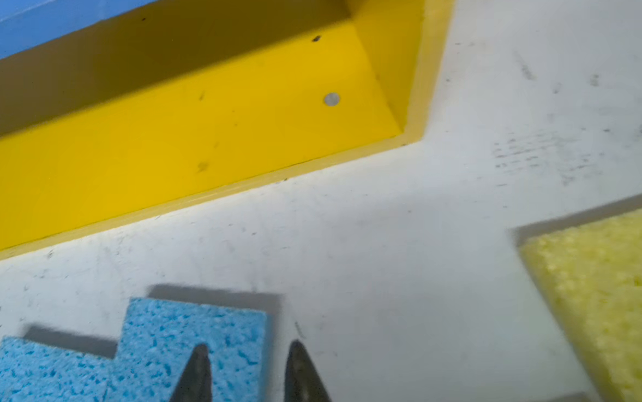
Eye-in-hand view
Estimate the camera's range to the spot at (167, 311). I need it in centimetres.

About 18.7 cm.

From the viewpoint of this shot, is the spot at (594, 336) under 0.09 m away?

no

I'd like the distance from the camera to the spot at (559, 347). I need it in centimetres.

Roughly 18.3 cm.

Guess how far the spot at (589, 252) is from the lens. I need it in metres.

0.181 m from the camera.

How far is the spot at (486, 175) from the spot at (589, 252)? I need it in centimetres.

Approximately 5.2 cm.

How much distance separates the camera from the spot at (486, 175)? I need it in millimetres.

The depth is 214 mm.

